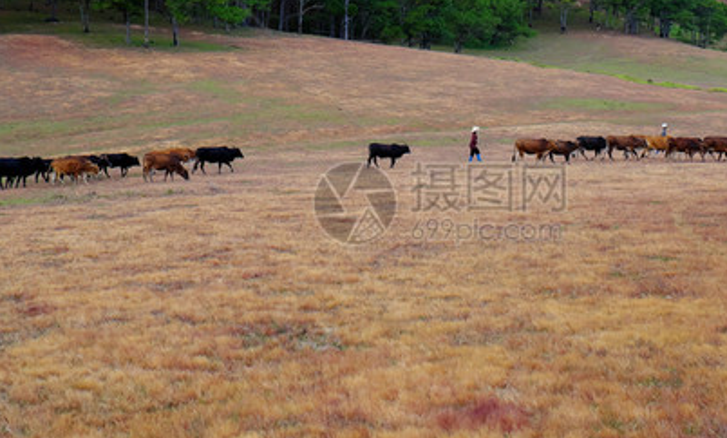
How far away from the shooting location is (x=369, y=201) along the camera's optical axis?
78.5 feet

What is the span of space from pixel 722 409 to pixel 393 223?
13.4m

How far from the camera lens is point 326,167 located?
33.9 m

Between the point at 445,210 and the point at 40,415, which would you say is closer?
the point at 40,415

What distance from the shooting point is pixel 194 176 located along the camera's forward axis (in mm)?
32447

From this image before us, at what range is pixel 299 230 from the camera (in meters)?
19.6

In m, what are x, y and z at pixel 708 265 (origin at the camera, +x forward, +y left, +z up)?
(14.15, -6.94, -0.93)

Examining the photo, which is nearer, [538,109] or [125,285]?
[125,285]

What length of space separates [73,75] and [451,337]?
54.4 metres

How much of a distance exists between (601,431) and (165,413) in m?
4.88

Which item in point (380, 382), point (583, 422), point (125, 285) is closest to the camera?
point (583, 422)

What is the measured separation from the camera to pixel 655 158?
36783mm

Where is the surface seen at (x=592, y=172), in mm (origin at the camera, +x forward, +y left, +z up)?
(30650, -9873, 1980)

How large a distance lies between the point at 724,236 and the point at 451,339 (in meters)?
9.53

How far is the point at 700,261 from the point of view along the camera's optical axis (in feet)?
47.5

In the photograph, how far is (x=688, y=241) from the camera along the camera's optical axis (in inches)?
646

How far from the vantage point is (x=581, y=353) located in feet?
32.2

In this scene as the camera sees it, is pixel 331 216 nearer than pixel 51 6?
Yes

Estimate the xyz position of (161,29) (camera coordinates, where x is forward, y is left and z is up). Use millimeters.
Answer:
(80028, 20867, 19994)

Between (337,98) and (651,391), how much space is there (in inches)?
1895

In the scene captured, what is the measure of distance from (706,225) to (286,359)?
12.8 metres

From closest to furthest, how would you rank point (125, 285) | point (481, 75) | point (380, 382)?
point (380, 382) → point (125, 285) → point (481, 75)

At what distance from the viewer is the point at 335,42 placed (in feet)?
264
